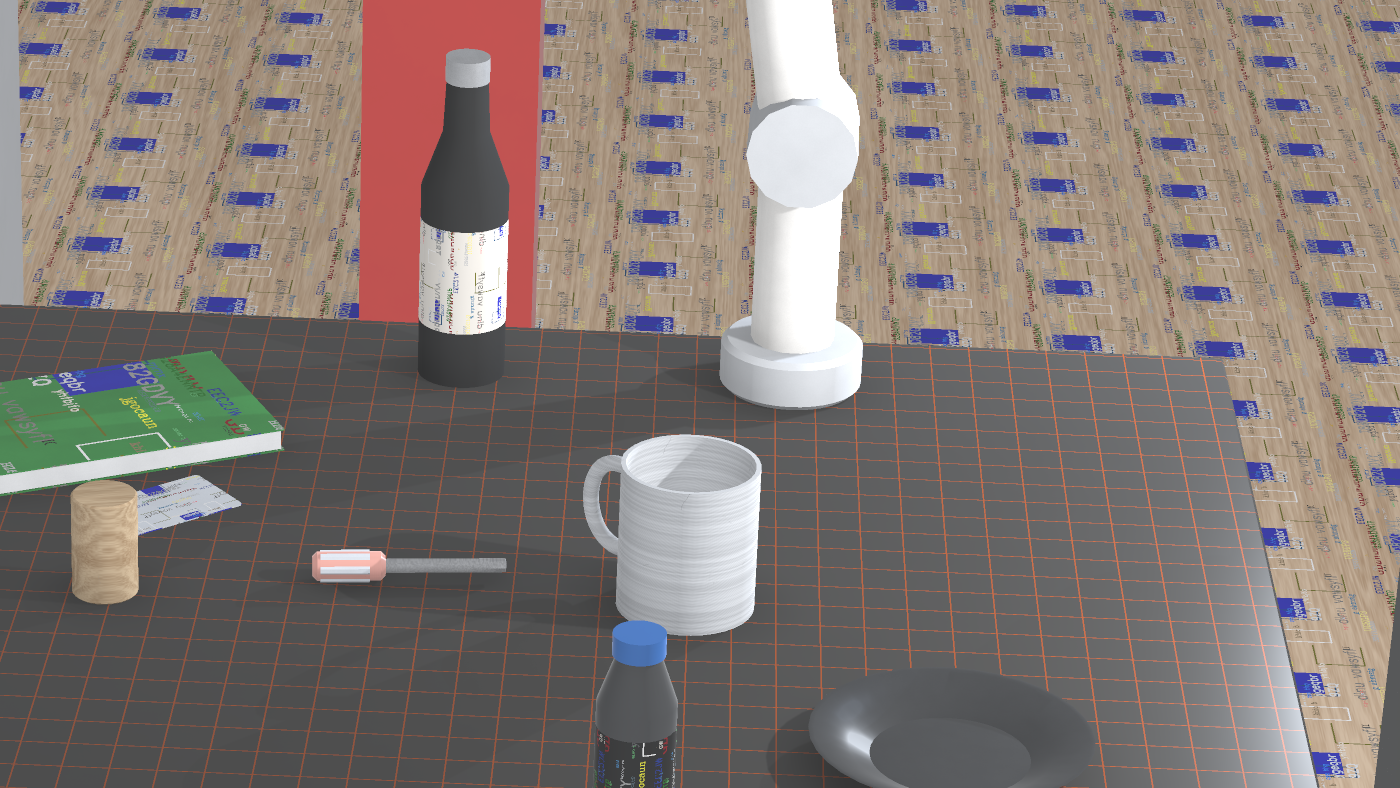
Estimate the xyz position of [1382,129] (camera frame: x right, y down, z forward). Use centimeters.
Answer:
(93.6, -36.3, 625.6)

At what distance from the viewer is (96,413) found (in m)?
3.03

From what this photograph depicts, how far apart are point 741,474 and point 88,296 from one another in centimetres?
281.1

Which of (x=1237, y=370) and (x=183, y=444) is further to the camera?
(x=1237, y=370)

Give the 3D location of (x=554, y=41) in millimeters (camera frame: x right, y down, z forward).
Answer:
(-205, -498, 6437)

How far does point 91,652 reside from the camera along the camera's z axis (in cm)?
275.6

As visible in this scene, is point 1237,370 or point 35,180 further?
point 35,180

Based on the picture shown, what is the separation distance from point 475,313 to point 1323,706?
1.82 meters

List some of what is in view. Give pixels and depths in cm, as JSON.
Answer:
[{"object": "bottle", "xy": [464, 237], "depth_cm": 308.8}, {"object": "mug", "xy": [682, 531], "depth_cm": 278.0}]

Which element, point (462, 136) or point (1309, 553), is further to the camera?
point (1309, 553)

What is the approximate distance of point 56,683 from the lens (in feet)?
8.92

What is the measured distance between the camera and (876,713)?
270.8cm

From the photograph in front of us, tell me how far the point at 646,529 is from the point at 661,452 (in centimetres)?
7.3

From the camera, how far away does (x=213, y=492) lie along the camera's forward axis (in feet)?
9.72

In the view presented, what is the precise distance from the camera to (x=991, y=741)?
2.69 meters

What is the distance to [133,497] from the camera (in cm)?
280.1

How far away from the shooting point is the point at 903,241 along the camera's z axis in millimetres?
5811

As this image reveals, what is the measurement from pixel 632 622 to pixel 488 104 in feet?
2.15
